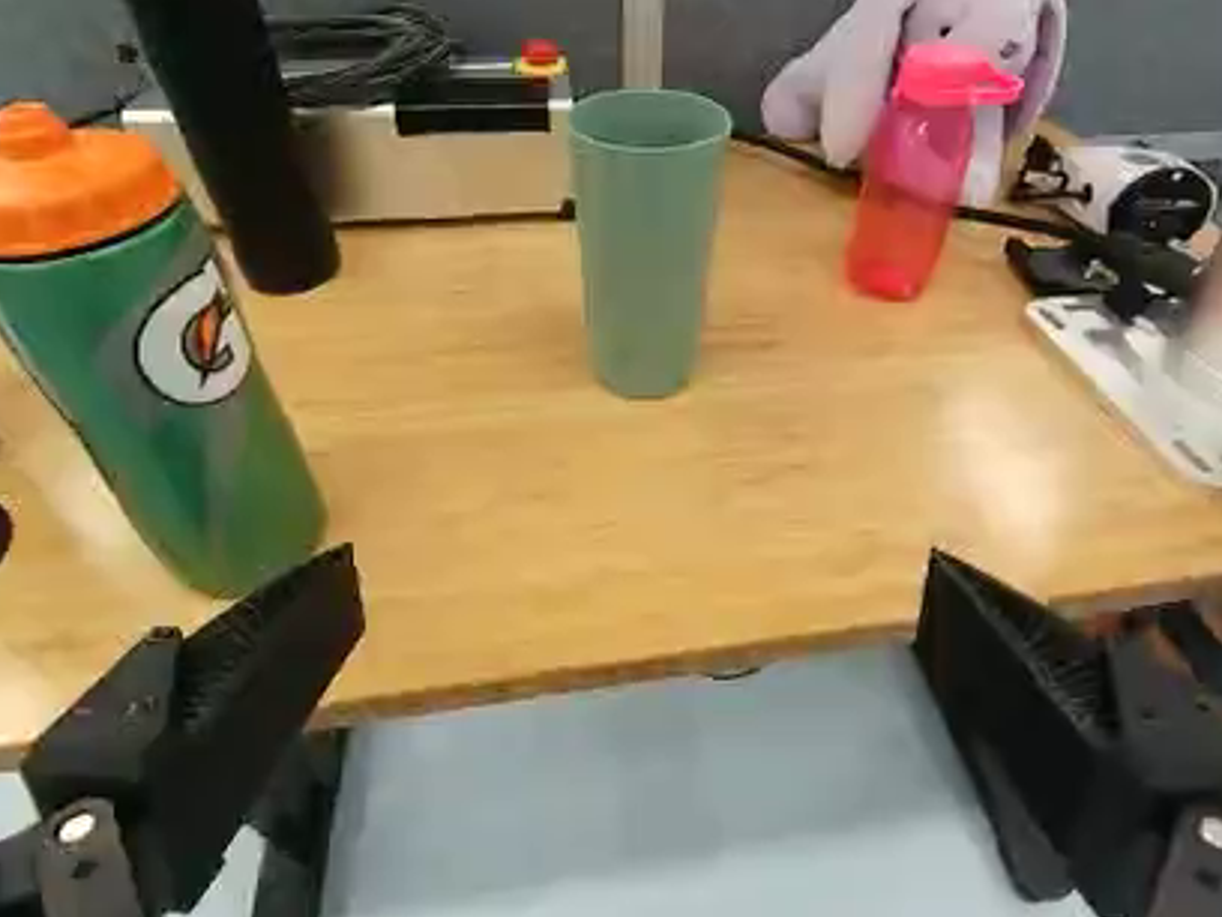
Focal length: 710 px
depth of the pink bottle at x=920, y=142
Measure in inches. That's 19.0in.
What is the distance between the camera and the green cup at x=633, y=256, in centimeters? The camera is 39.2cm from the green cup at x=633, y=256.
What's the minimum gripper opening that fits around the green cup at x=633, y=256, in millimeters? Maybe 72mm.
